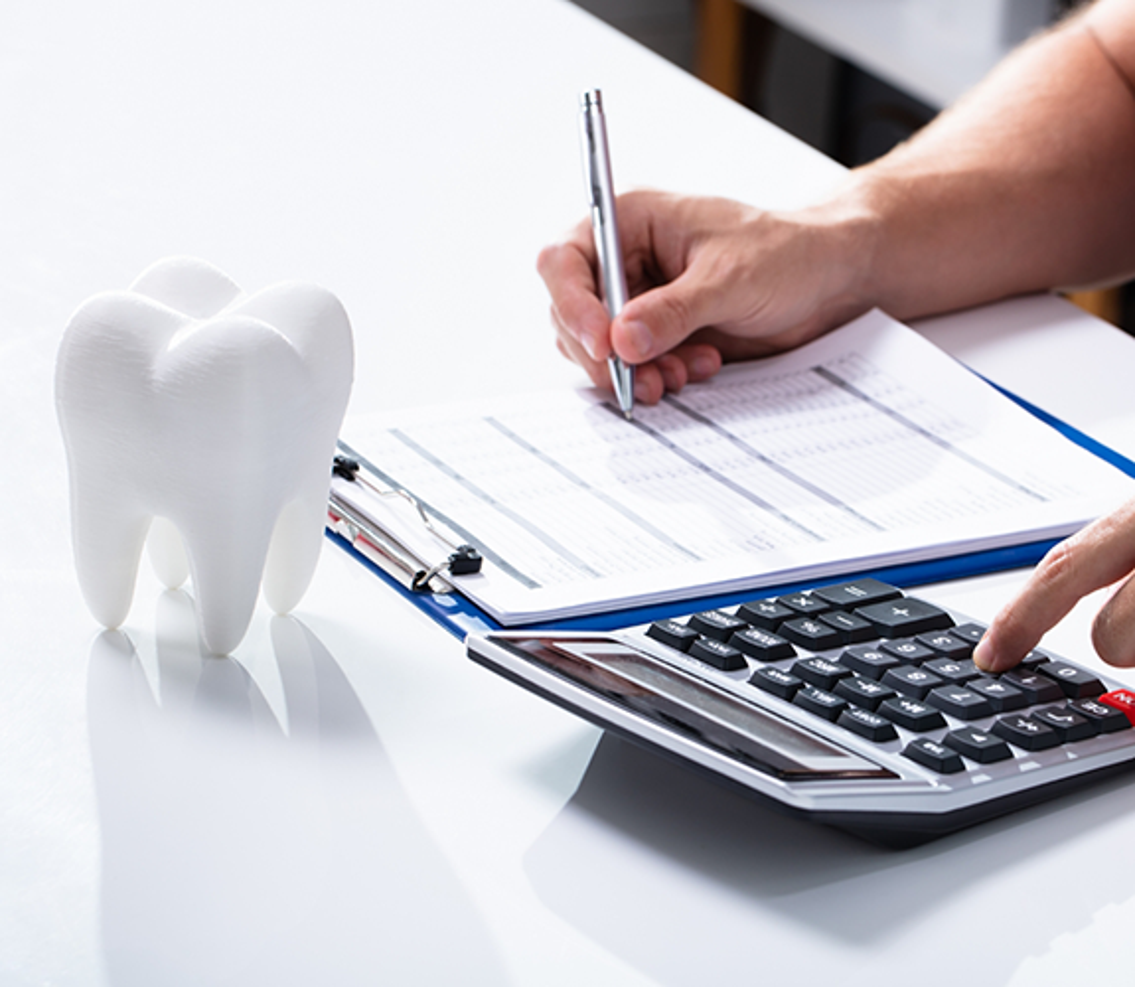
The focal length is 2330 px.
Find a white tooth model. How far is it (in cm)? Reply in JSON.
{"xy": [202, 441], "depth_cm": 70.5}
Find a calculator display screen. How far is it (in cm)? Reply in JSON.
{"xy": [693, 707], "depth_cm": 68.9}
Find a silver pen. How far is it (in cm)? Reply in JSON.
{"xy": [605, 231], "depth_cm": 102.9}
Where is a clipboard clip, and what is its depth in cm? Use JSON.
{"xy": [389, 541], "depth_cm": 82.6}
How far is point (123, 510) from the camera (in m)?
0.727
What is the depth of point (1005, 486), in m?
0.906
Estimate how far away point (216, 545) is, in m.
0.721
